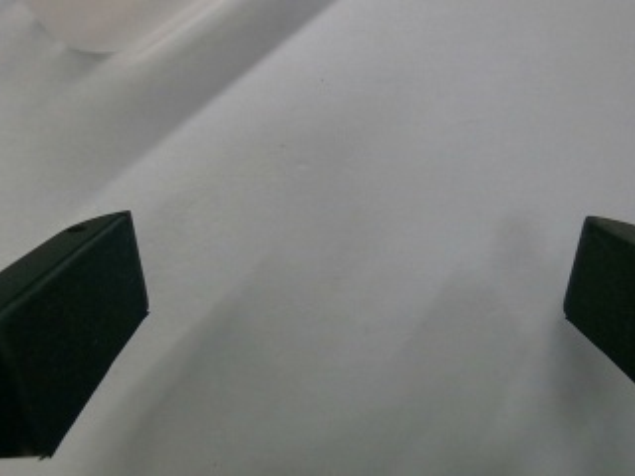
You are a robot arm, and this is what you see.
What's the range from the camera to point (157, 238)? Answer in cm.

13.2

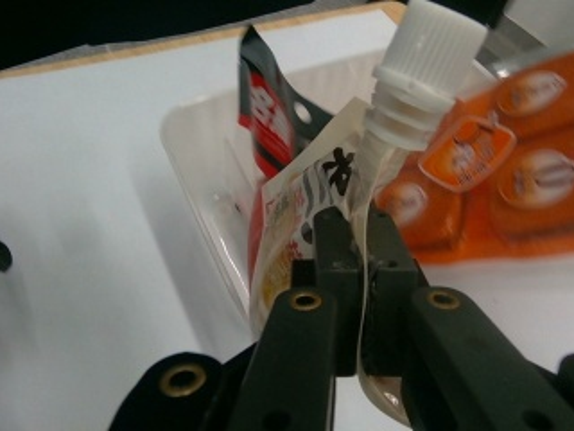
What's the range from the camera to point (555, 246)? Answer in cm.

18.0

